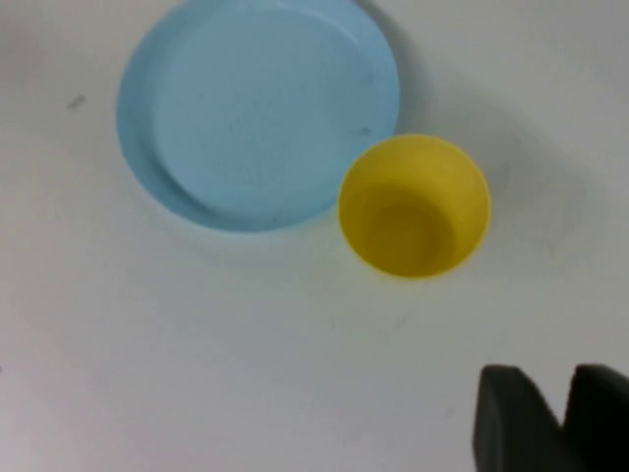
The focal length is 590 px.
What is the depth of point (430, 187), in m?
0.368
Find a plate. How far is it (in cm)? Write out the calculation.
Location: (258, 110)
Edges: (116, 116), (397, 116)
Apparent size = 397 - 116 = 281 px
True size: about 18.8 cm
Distance = focal length * true size / apparent size = 590 * 18.8 / 281 = 39.5 cm
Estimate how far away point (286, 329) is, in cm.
38.4
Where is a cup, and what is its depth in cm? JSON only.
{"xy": [414, 205], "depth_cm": 38.3}
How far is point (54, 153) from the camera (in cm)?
42.0
